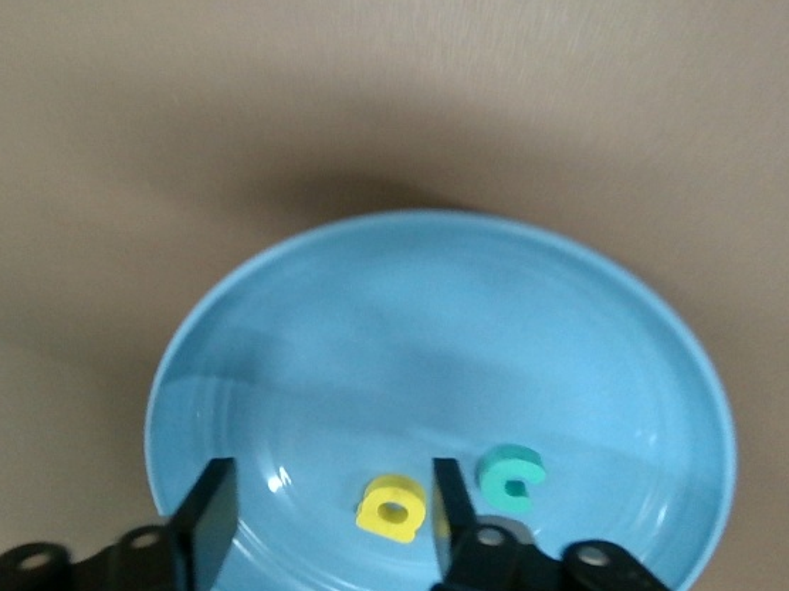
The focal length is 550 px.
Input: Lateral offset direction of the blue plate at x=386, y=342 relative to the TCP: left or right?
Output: right
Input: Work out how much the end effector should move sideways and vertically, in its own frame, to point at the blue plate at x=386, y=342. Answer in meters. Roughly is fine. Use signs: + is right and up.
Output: (0.02, 0.04)
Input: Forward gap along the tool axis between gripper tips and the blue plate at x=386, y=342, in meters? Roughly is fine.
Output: 0.03
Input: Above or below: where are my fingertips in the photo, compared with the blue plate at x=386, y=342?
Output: below
